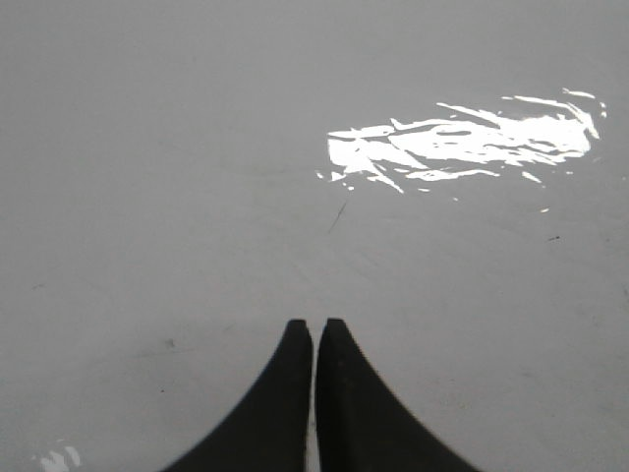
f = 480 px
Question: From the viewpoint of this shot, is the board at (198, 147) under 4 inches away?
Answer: No.

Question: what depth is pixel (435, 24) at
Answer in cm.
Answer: About 25.3 centimeters.

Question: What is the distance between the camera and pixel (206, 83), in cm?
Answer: About 23.6 centimeters.

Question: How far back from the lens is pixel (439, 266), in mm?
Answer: About 205 millimeters.

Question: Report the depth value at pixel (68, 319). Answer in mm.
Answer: About 192 millimeters.

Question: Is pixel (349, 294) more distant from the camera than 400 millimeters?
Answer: No.

